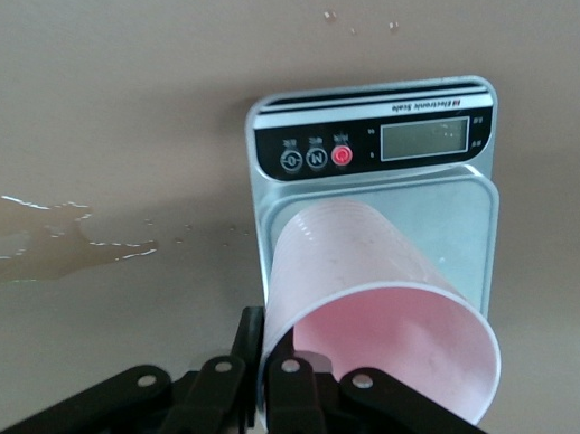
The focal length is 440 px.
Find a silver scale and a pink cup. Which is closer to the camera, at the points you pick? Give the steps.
Silver scale: at (404, 148), depth ≈ 25.6 cm
Pink cup: at (364, 302), depth ≈ 20.5 cm
Depths: 20.5 < 25.6
Answer: pink cup
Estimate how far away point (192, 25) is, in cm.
23.5
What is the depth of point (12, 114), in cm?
23.7
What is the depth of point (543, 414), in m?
0.389
